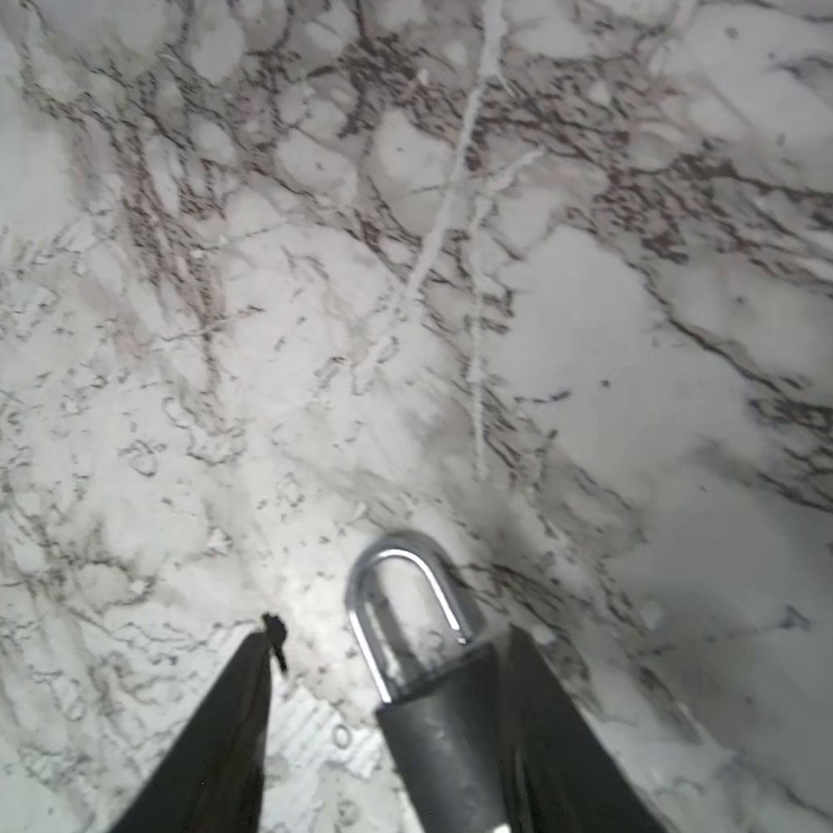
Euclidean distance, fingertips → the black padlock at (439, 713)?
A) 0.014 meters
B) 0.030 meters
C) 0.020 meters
B
